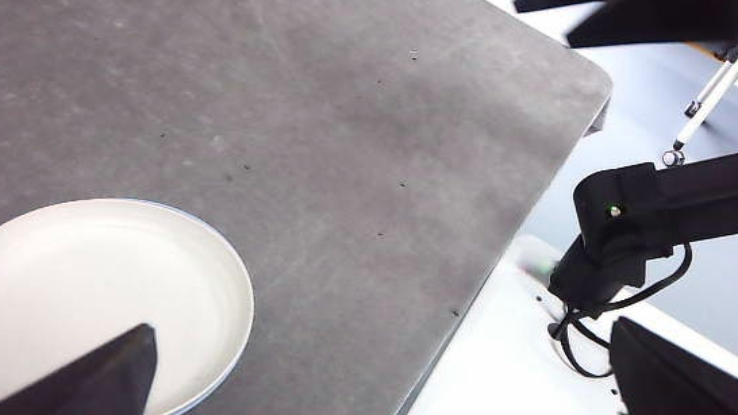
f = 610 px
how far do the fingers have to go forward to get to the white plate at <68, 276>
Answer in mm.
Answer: Around 314 mm to go.
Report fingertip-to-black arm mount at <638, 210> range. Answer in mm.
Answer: I'd put it at 444 mm.
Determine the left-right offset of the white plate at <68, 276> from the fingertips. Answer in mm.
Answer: About 245 mm left.
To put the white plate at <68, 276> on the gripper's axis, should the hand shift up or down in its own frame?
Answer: Shift down.
